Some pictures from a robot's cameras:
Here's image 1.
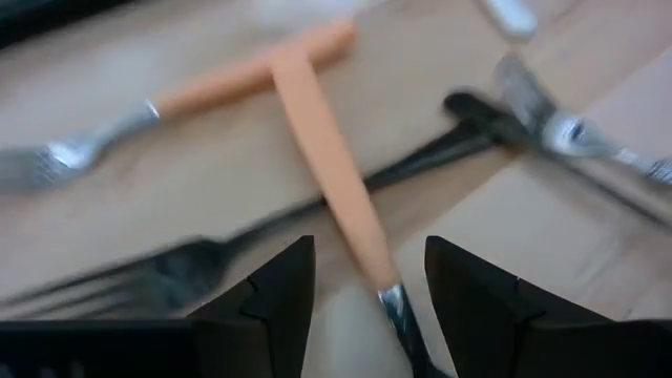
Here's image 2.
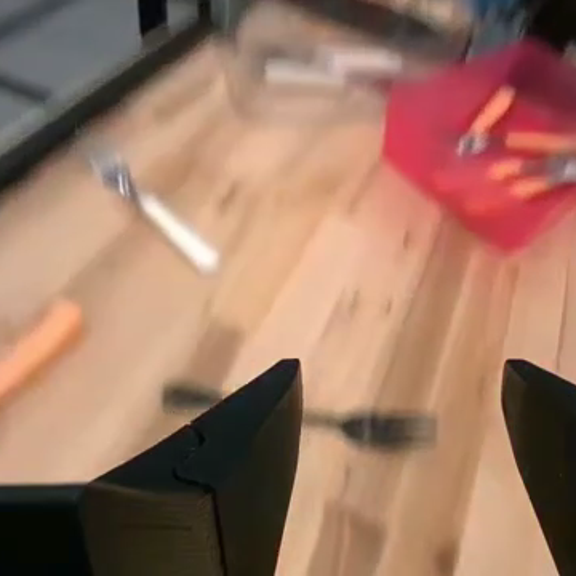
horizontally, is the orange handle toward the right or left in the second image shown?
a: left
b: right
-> a
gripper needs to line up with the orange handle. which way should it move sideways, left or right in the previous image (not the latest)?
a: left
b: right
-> a
